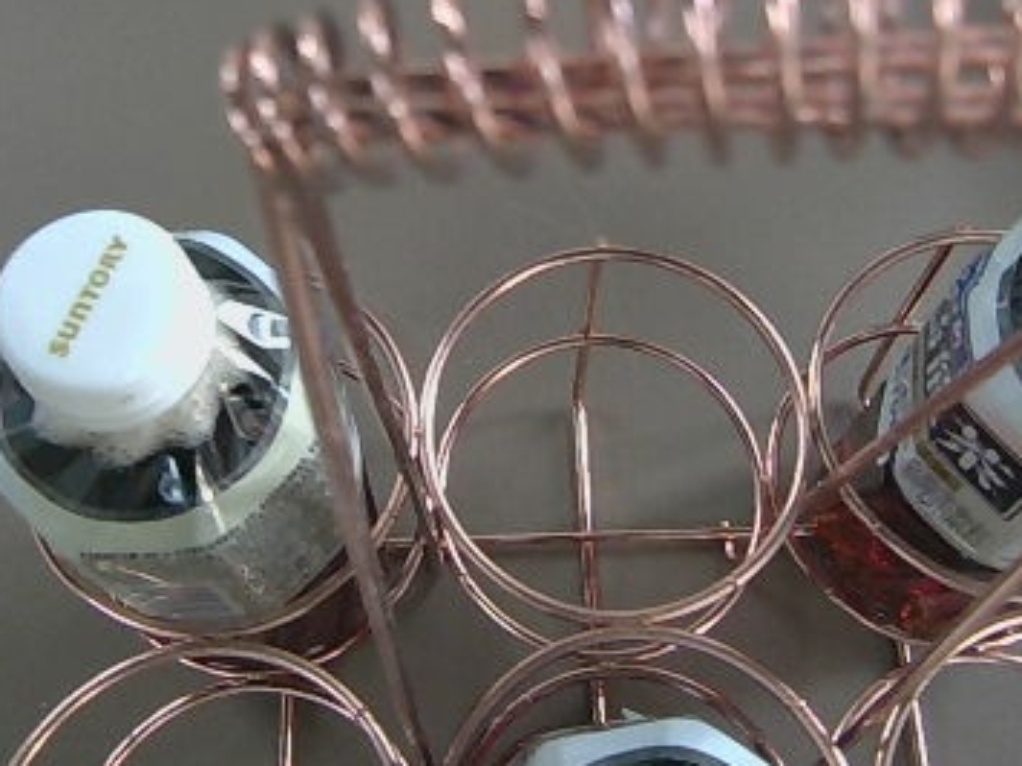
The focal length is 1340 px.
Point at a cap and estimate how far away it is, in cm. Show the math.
Position in the image: (102, 312)
Edges: (42, 228), (163, 410)
Apparent size = √((163 - 42)² + (410 - 228)²) = 219 px
Real size ≈ 3.4 cm
Depth = focal length · real size / apparent size = 1340 · 3.4 / 219 = 20.8 cm
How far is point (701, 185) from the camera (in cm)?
45.5
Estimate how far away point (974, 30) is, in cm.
9.8
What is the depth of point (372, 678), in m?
0.382
